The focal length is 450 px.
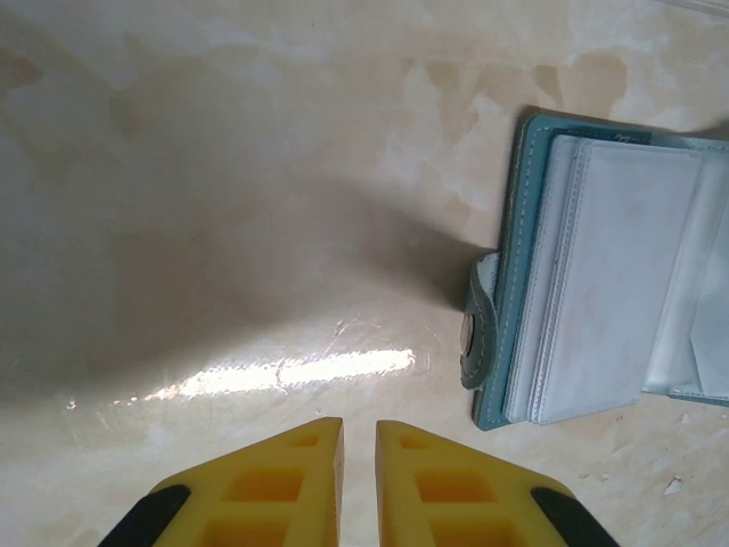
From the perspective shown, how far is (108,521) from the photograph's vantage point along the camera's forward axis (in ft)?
0.369

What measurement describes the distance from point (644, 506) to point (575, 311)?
15.3 cm

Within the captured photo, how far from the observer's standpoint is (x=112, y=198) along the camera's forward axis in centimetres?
9.4

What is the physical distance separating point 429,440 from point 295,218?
61mm

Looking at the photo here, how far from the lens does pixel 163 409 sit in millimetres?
111

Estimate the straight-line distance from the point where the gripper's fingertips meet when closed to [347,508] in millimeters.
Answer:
65

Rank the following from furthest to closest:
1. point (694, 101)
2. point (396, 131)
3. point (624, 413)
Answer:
point (624, 413), point (694, 101), point (396, 131)

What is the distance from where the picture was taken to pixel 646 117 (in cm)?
15.3

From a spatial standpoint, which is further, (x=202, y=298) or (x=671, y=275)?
(x=671, y=275)

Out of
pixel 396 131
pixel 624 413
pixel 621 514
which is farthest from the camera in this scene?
pixel 621 514

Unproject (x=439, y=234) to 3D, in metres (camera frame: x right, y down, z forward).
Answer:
(0.024, -0.013, 0.130)

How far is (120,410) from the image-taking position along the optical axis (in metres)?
0.106

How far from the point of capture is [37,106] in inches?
3.32

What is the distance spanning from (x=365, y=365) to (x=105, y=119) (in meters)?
0.089

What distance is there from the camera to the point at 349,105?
109mm

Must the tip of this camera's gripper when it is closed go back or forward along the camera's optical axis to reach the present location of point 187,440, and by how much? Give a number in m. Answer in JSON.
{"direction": "forward", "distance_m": 0.022}

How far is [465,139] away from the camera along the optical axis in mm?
125

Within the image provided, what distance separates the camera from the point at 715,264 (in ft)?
0.552

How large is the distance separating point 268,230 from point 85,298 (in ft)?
0.140

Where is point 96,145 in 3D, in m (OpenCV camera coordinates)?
(-0.053, -0.027, 0.090)

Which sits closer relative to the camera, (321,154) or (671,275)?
(321,154)

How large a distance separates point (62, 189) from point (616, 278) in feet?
0.528

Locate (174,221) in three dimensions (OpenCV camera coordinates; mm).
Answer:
(-41, -12, 100)

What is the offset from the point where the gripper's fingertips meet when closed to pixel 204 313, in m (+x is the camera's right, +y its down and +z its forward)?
(-0.038, -0.025, 0.015)

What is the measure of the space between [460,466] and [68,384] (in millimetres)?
87

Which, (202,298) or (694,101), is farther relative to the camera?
(694,101)

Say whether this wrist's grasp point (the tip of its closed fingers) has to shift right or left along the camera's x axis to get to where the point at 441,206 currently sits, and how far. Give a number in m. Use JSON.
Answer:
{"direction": "right", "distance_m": 0.023}
